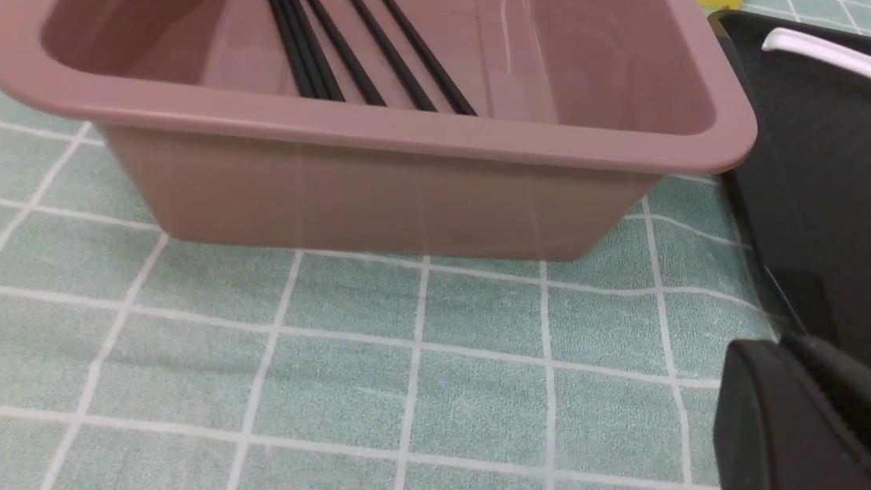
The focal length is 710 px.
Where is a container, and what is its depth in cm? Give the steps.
Pixel: (387, 130)
Opposite edges: (2, 90), (742, 90)
Size in pixels = 742 - 2 = 740 px
Physical size ≈ 21.6 cm
Depth = focal length · physical size / size in pixels = 710 · 21.6 / 740 = 20.7 cm
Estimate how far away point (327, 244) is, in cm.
25.8
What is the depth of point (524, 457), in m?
0.23
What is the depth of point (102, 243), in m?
0.25
